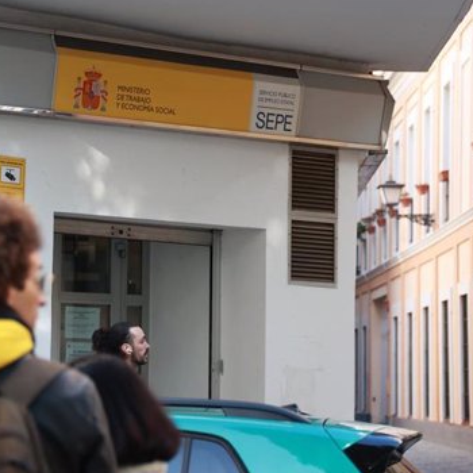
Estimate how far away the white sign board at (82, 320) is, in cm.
1326.6
